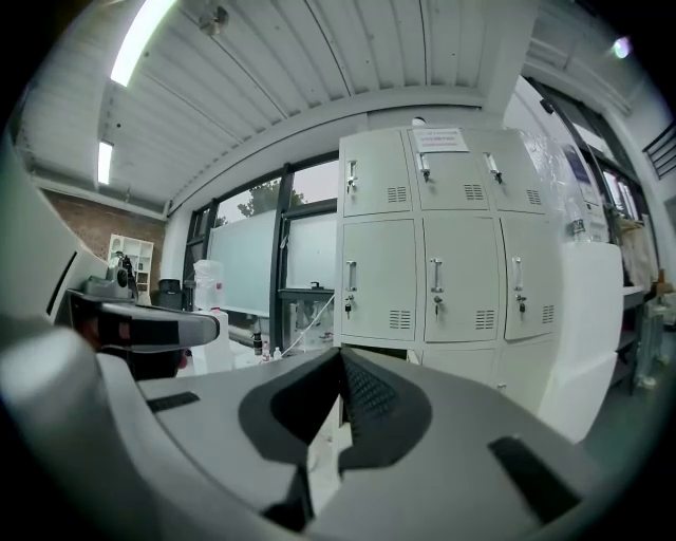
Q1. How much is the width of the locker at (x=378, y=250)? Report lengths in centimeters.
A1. roughly 25.2 cm

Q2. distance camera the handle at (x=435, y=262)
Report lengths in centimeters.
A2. roughly 48.4 cm

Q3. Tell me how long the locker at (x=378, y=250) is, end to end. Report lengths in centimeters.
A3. roughly 41.2 cm

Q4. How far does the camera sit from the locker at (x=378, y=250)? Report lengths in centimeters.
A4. roughly 55.6 cm

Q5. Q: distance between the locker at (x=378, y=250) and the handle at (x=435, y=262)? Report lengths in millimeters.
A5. roughly 198 mm

